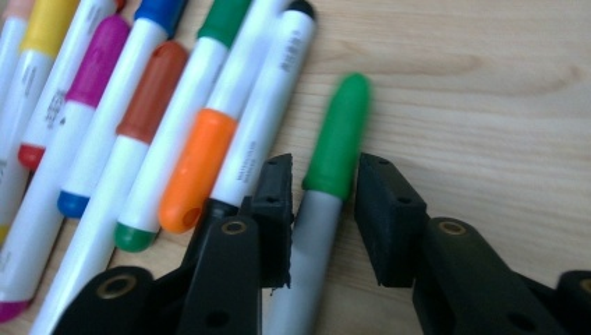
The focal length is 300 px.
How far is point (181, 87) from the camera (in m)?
0.123
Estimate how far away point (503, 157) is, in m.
0.107
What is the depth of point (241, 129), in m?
0.114
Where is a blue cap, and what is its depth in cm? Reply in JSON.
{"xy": [73, 203], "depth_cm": 11.9}
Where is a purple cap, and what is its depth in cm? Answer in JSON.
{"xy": [105, 46], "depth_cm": 13.6}
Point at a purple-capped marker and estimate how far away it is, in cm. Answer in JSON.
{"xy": [31, 236], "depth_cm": 12.0}
